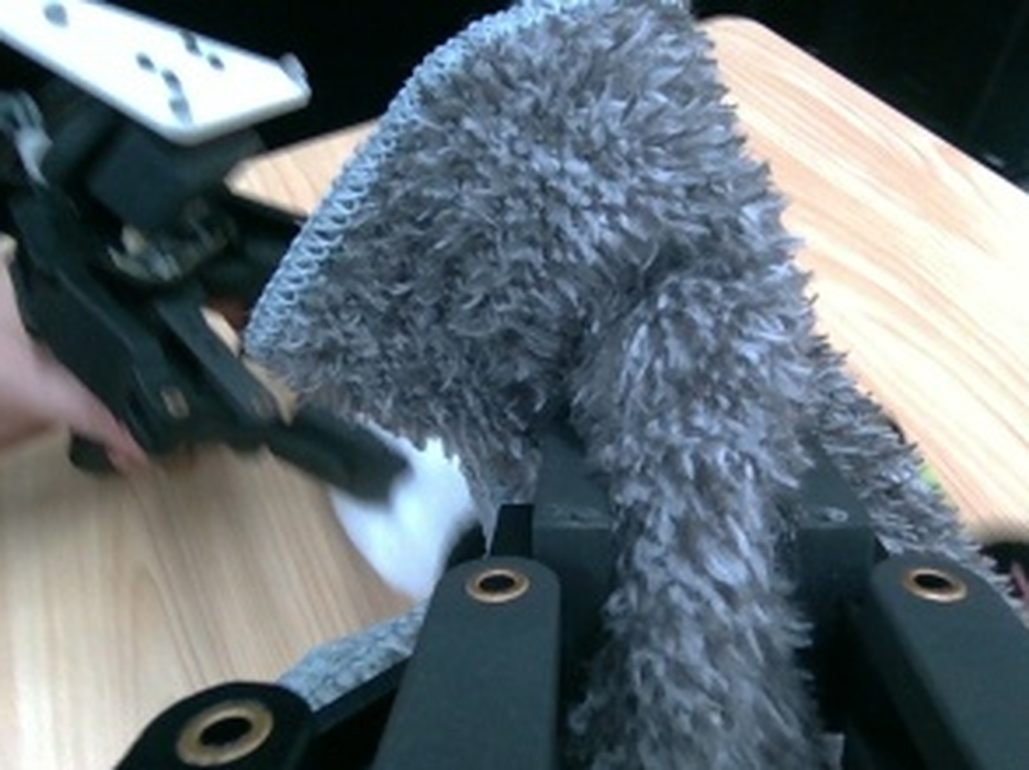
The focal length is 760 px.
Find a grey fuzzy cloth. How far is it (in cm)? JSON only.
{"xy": [540, 264], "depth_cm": 9.4}
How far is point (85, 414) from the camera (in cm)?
22.5
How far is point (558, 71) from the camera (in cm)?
9.3
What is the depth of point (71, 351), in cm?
20.3
